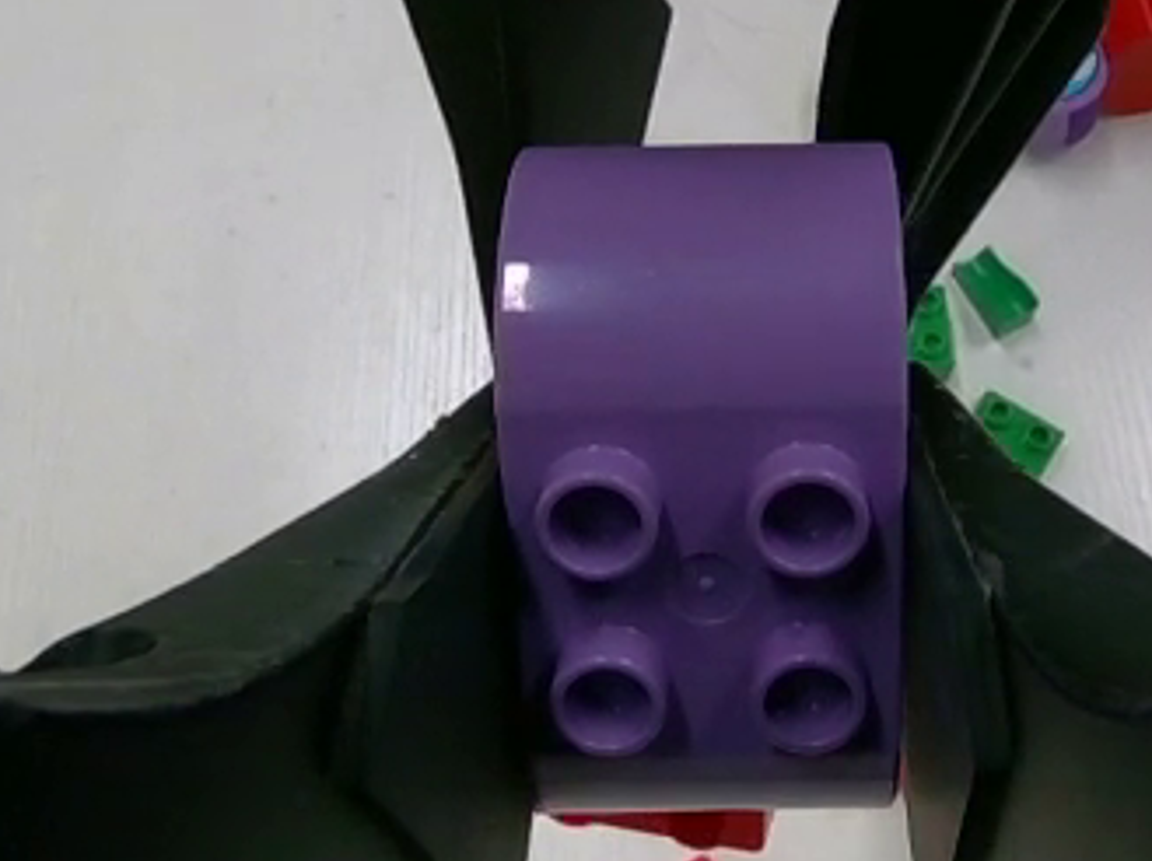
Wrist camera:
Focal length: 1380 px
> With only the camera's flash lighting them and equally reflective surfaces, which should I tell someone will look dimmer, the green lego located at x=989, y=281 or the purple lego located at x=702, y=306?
the green lego
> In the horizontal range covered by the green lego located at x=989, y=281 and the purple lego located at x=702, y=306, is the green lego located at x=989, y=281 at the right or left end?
right
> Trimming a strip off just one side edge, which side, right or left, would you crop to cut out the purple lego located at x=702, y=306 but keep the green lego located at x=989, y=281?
left
